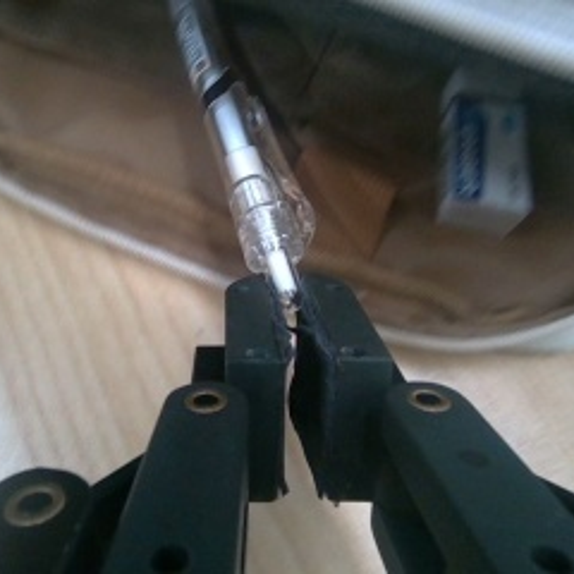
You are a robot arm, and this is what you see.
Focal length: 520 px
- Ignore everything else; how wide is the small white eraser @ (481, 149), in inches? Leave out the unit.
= 0.8
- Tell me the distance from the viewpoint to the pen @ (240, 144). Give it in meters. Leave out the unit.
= 0.106
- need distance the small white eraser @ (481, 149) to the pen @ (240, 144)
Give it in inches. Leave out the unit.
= 2.4
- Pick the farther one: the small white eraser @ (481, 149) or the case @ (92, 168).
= case
